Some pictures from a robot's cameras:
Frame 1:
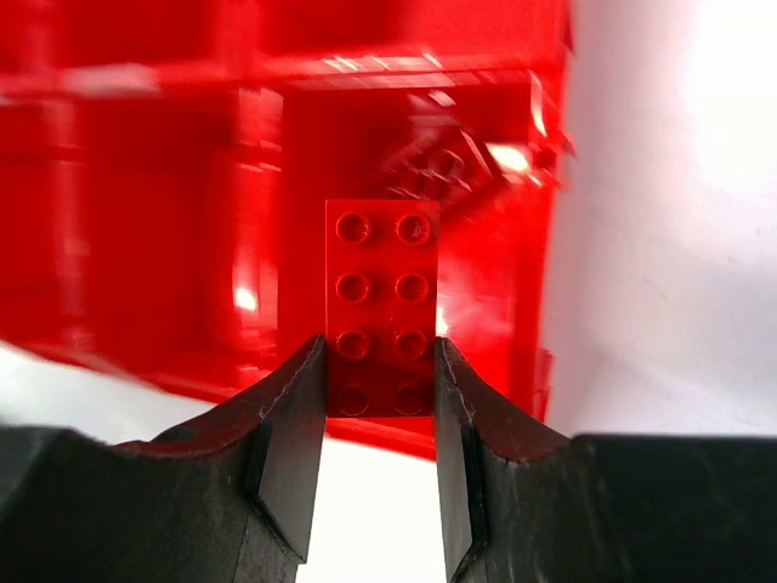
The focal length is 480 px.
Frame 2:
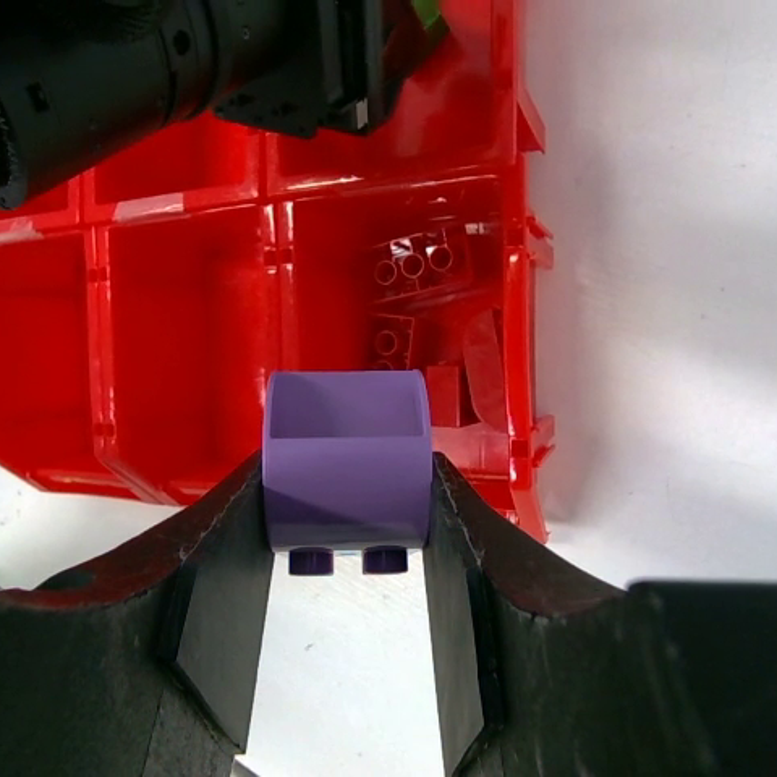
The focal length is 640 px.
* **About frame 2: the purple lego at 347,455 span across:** 3.3 centimeters
